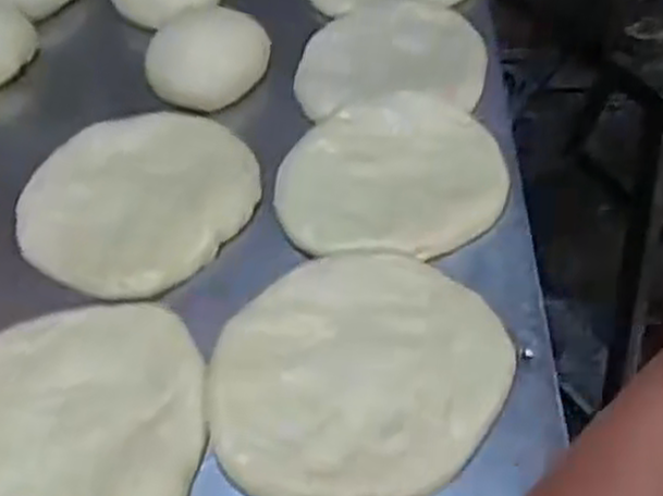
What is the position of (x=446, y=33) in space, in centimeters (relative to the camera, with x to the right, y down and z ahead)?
(12.8, -23.8, 92.9)

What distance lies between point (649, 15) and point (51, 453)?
88.1 cm

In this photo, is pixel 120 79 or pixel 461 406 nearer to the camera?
pixel 461 406

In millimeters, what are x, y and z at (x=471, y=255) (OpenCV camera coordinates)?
(116, 6, 703)

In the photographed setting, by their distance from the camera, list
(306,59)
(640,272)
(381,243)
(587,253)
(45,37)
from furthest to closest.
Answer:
(587,253) → (640,272) → (45,37) → (306,59) → (381,243)

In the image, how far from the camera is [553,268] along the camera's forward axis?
1800mm

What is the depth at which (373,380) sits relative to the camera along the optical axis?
1.999ft

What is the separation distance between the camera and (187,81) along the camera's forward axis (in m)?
0.87

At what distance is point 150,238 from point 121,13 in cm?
32.0

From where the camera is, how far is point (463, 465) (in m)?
0.57

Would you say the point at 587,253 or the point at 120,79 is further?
the point at 587,253

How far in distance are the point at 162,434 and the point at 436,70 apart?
0.52 meters

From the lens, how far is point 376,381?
0.61 m

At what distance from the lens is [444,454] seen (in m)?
0.58

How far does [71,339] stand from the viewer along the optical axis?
2.045ft

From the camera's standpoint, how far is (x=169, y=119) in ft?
2.61

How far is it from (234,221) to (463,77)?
0.34 meters

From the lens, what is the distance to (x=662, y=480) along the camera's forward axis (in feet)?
1.28

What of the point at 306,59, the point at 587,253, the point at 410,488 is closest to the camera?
the point at 410,488

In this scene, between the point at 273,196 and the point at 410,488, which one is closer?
the point at 410,488

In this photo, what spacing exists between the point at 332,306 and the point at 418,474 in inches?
5.69

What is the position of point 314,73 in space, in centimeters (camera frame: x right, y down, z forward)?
(-1.7, -17.2, 83.4)

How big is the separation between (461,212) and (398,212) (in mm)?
54
